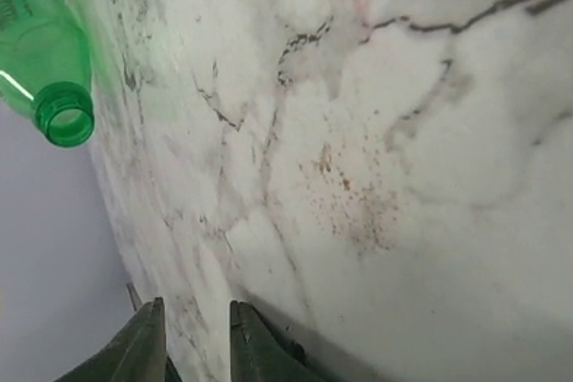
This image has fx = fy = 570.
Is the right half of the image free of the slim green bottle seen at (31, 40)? Yes.
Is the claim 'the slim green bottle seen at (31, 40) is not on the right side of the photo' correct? Yes.
